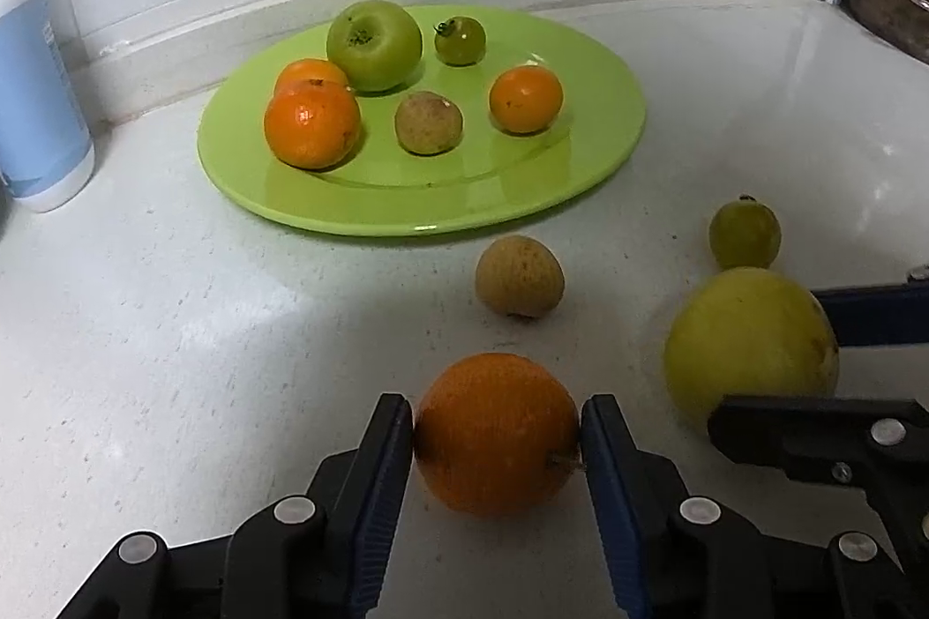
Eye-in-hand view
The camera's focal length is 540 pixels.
### Would moving the brownish fruit at (519, 276) a bit to the right, as the camera sees it, bring it sideways closer to the large orange at (313, 117)?
No

### To shift a digital zoom from framing the large orange at (313, 117) to framing the brownish fruit at (519, 276), which horizontal direction must the view pan in the image, left or right?
Right

### If you slide a sheet of paper down over the printed photo from its top edge, which of the large orange at (313, 117) or the brownish fruit at (519, 276) gets hidden first?
The large orange

